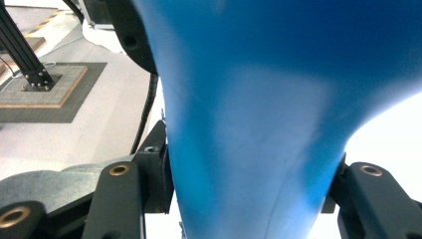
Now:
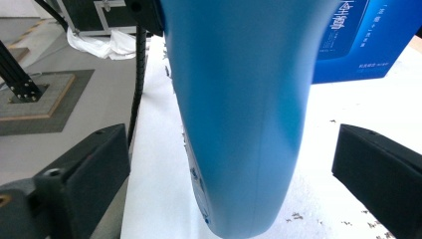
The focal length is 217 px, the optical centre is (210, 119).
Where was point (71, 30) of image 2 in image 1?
[86, 22]
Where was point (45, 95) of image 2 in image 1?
[57, 85]
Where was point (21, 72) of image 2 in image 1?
[36, 61]
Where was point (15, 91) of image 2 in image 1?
[29, 79]
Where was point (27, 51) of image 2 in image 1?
[43, 40]
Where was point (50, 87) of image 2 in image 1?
[63, 77]
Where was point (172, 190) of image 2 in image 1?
hidden
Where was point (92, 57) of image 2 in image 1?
[105, 50]
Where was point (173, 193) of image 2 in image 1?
hidden
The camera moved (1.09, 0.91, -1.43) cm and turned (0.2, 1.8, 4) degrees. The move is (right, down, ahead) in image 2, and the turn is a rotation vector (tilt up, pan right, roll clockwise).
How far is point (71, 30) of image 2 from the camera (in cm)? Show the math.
Same point in image 1: (86, 22)
Lens distortion: small
Without the rotation = (86, 22) rotated by (-0.2, -1.8, -4) degrees = (70, 30)
Disparity in x = 70 - 71 = -1 px, too small to triangulate
Depth by eye ≈ 159.4 cm
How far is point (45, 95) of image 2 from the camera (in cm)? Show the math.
Same point in image 1: (57, 85)
Lens distortion: small
Without the rotation = (57, 85) rotated by (-0.2, -1.8, -4) degrees = (45, 96)
Disparity in y = 96 - 95 = 1 px, too small to triangulate
Depth by eye ≈ 128.4 cm
